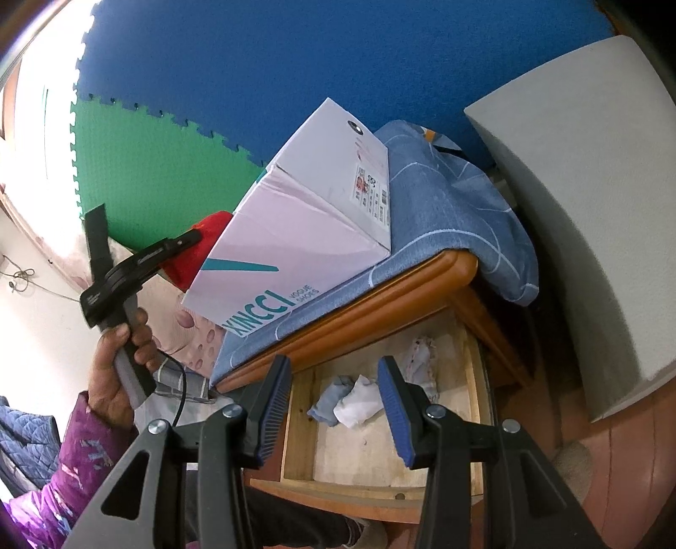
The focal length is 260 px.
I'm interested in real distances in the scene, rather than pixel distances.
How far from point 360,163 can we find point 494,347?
0.916 ft

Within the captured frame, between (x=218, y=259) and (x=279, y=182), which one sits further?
(x=218, y=259)

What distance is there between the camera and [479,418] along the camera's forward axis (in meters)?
0.212

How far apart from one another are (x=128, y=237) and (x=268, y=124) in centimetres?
75.6

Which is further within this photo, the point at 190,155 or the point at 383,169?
the point at 190,155

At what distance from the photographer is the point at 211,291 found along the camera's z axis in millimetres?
286

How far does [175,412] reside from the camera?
3.321 ft

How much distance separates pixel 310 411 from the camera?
1.491 ft

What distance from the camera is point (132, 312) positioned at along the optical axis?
0.712 ft

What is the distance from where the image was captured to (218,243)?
21.3 cm

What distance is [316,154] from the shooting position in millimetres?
195

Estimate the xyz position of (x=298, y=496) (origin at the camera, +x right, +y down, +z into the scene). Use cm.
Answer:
(-4.7, 26.9, 26.1)

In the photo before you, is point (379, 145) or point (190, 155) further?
point (190, 155)

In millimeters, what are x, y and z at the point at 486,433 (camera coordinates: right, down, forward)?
(52, 49, 68)

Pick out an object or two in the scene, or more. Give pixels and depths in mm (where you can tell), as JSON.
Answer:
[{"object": "grey slab", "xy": [591, 190]}, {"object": "patterned white cloth", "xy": [419, 358], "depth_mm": 357}, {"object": "blue checked cloth", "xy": [443, 211], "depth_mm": 186}, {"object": "pulled-out wooden drawer", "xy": [362, 447], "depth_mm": 381}]

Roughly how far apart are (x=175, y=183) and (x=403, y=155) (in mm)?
636

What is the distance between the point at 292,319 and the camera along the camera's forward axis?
0.876ft

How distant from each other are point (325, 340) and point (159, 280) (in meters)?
0.811
